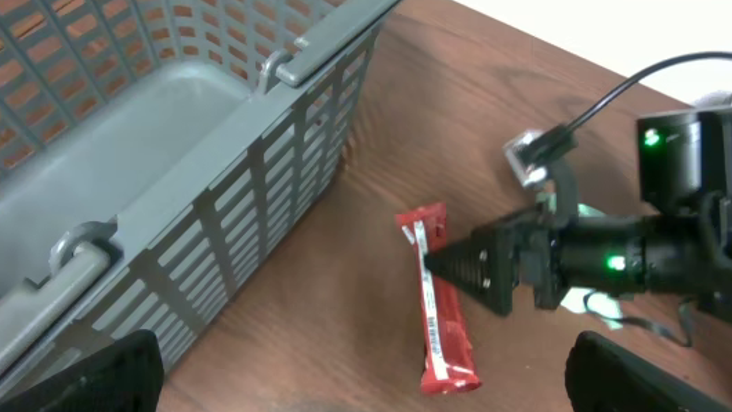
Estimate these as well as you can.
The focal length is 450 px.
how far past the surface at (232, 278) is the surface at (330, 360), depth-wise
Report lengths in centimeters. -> 5.3 centimetres, approximately.
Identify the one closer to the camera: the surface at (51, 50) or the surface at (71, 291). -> the surface at (71, 291)
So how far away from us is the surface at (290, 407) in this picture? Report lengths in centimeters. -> That's 37.8 centimetres.
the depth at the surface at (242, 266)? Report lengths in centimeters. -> 34.9 centimetres.
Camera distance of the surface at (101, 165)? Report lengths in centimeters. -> Roughly 43.4 centimetres from the viewpoint.
